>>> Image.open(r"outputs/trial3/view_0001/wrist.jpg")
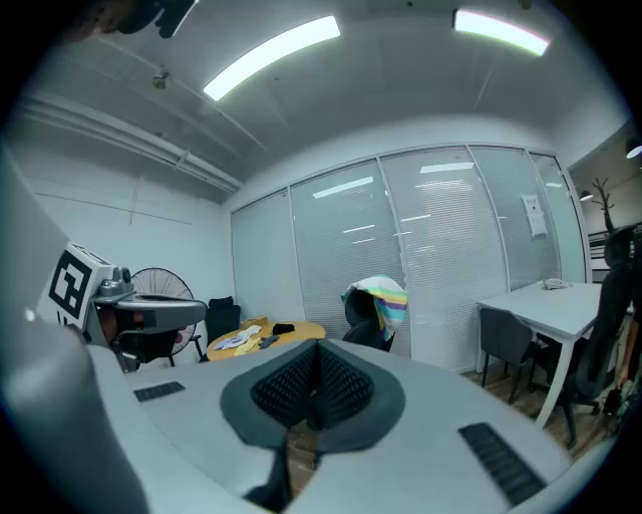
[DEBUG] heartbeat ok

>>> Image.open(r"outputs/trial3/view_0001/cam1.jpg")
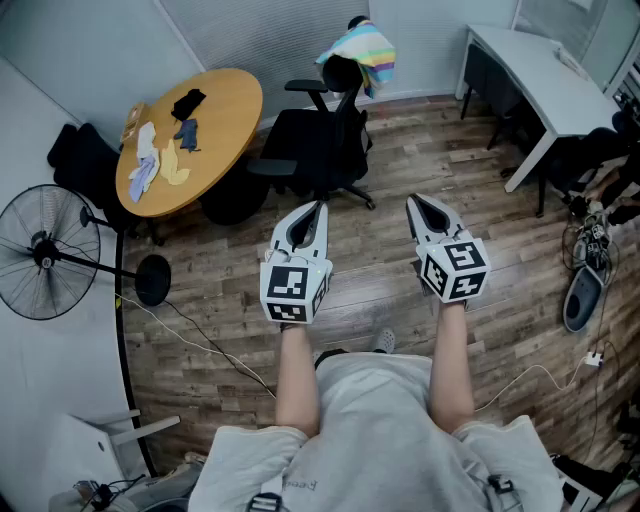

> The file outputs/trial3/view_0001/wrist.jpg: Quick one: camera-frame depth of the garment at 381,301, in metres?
0.50 m
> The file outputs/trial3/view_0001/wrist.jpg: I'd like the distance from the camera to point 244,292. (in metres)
1.91 m
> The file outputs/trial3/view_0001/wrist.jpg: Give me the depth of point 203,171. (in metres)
1.50 m
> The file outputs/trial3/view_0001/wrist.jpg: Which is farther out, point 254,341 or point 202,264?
point 202,264
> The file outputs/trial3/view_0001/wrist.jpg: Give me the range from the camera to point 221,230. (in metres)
2.06 m
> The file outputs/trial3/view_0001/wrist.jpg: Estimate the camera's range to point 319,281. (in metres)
1.54 m
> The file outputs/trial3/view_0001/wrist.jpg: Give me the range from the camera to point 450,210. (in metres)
1.11 m
